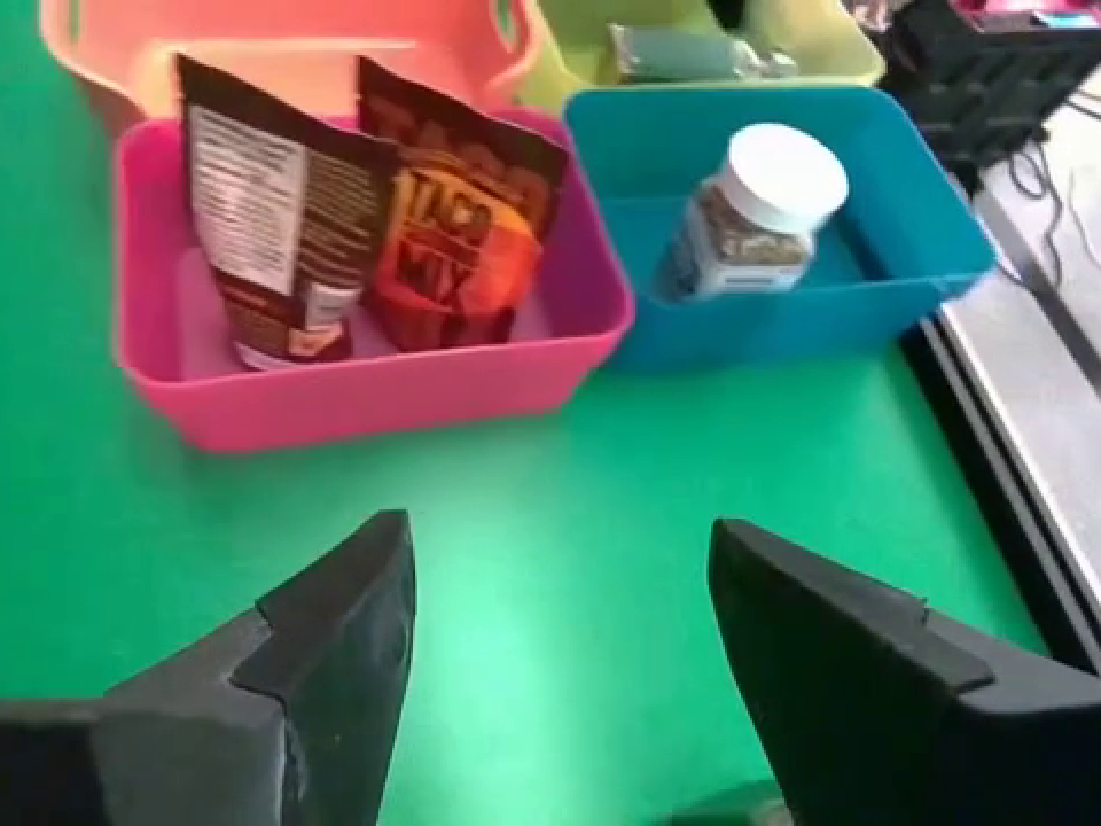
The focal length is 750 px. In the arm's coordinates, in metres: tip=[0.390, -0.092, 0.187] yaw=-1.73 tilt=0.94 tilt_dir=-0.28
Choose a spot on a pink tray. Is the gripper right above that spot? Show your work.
Pink tray: pixel (241, 411)
Spot straight below the gripper: (446, 750)
Error right in the image ≈ -0.083 m
Error up in the image ≈ 0.104 m
Image right, in the arm's axes = (cos(yaw), sin(yaw)) = (cos(-1.73), sin(-1.73)) = (-0.159, -0.987)
Image up, in the arm's axes = (-sin(yaw), cos(yaw)) = (0.987, -0.159)
Move = error right × image right + error up × image up = -0.083 × (-0.159, -0.987) + 0.104 × (0.987, -0.159) = (0.116, 0.065) m
Target = tip + move = (0.390, -0.092) + (0.116, 0.065) = (0.506, -0.027) m
Distance to move = √(0.116² + 0.065²) = 0.133 m
Lined up (within 0.02 m)? 0.133 ≥ 0.02, so no
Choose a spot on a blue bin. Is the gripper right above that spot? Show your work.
Blue bin: pixel (904, 255)
Spot straight below the gripper: (446, 750)
Error right in the image ≈ 0.223 m
Error up in the image ≈ 0.234 m
Image right, in the arm's axes = (cos(yaw), sin(yaw)) = (cos(-1.73), sin(-1.73)) = (-0.159, -0.987)
Image up, in the arm's axes = (-sin(yaw), cos(yaw)) = (0.987, -0.159)
Move = error right × image right + error up × image up = 0.223 × (-0.159, -0.987) + 0.234 × (0.987, -0.159) = (0.196, -0.257) m
Target = tip + move = (0.390, -0.092) + (0.196, -0.257) = (0.586, -0.349) m
Distance to move = √(0.196² + (-0.257)²) = 0.323 m
Lined up (within 0.02 m)? 0.323 ≥ 0.02, so no
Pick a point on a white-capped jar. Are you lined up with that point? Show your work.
White-capped jar: pixel (760, 207)
Spot straight below the gripper: (446, 750)
Error right in the image ≈ 0.096 m
Error up in the image ≈ 0.167 m
Image right, in the arm's axes = (cos(yaw), sin(yaw)) = (cos(-1.73), sin(-1.73)) = (-0.159, -0.987)
Image up, in the arm's axes = (-sin(yaw), cos(yaw)) = (0.987, -0.159)
Move = error right × image right + error up × image up = 0.096 × (-0.159, -0.987) + 0.167 × (0.987, -0.159) = (0.150, -0.121) m
Target = tip + move = (0.390, -0.092) + (0.150, -0.121) = (0.540, -0.213) m
Distance to move = √(0.150² + (-0.121)²) = 0.193 m
Lined up (within 0.02 m)? 0.193 ≥ 0.02, so no
